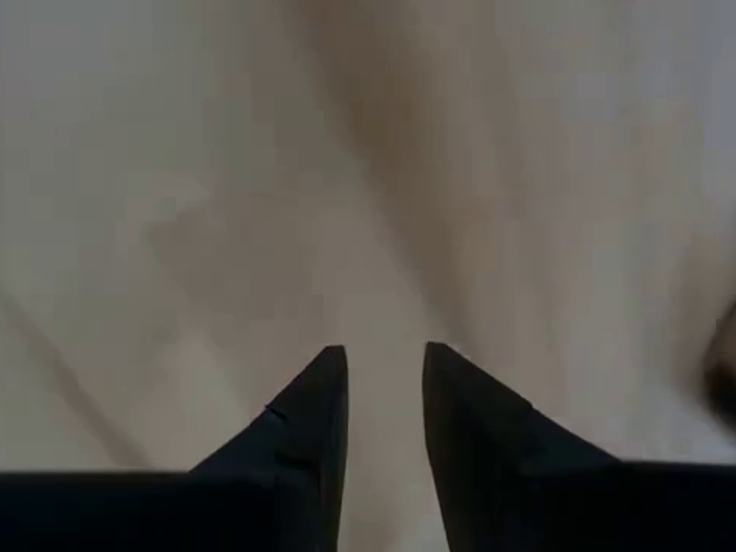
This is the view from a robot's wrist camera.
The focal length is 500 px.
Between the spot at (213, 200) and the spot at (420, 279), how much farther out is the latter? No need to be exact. 3 cm
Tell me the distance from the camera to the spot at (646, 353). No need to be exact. 22 cm
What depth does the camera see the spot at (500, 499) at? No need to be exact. 6 cm
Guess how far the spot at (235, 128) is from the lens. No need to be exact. 14 cm
